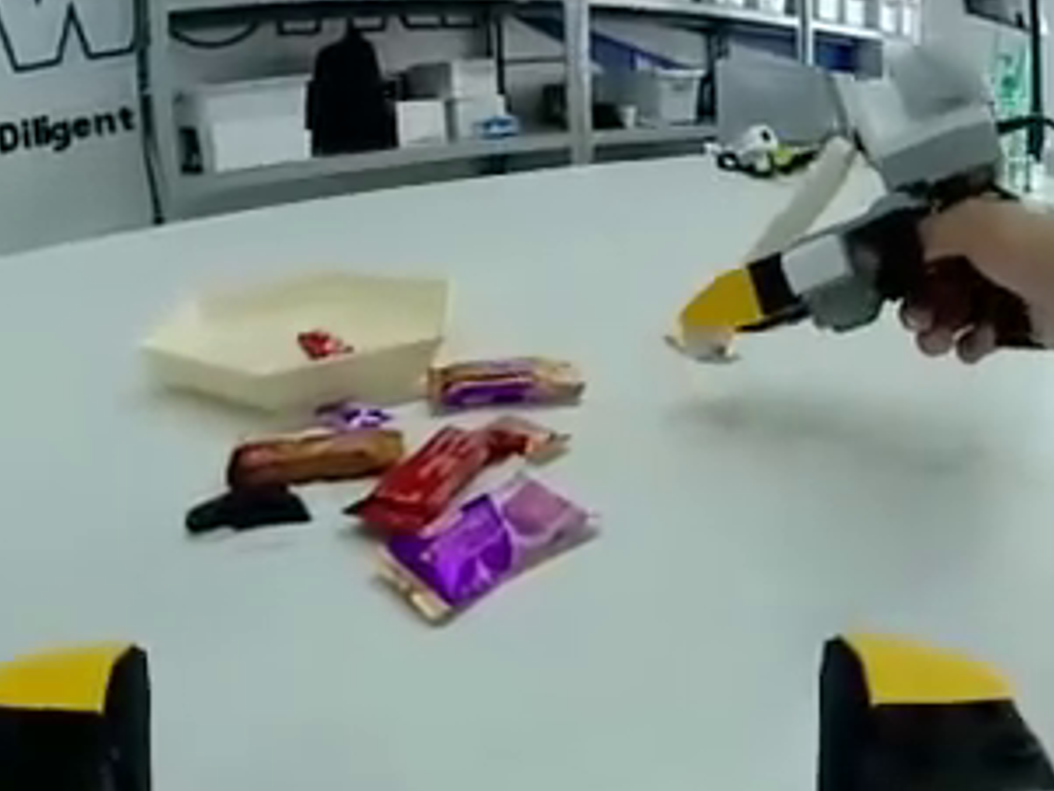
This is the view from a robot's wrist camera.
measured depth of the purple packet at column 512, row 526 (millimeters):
275
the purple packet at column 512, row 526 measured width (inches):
1.3
